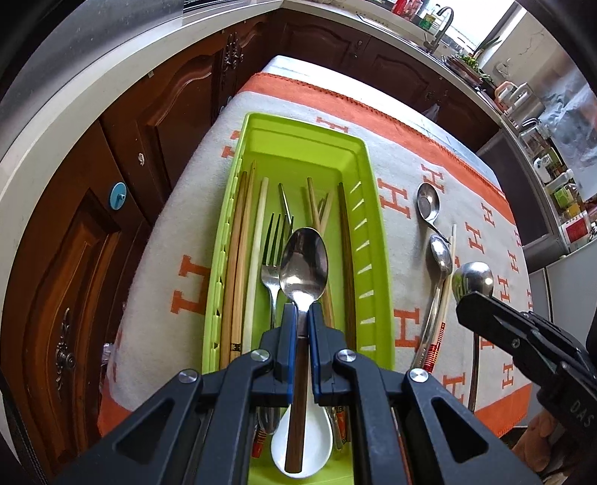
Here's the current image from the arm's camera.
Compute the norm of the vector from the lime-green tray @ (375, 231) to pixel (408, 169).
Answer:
182 mm
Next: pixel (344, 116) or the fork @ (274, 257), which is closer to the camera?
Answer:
the fork @ (274, 257)
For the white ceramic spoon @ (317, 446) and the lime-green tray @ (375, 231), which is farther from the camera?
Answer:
the lime-green tray
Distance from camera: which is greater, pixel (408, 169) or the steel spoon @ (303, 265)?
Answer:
pixel (408, 169)
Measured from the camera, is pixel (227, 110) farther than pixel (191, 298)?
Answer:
yes
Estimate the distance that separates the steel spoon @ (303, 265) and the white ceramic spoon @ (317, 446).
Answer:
125 mm
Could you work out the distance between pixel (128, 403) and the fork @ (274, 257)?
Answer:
168 mm
